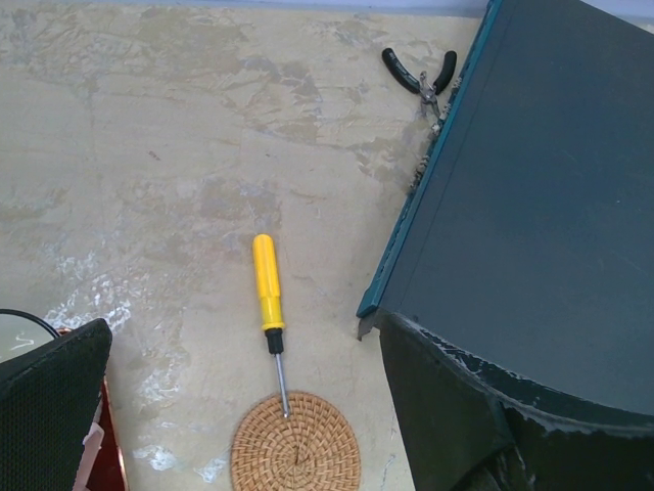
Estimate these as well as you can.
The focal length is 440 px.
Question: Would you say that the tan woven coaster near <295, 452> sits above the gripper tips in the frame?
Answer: no

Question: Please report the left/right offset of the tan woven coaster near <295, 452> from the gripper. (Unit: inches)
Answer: 1.0 to the right

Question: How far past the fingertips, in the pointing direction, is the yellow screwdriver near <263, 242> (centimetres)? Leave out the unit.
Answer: 17.2

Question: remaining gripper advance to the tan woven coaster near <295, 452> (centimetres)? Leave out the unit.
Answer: 2.6

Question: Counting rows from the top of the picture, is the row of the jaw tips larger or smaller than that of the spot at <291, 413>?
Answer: smaller

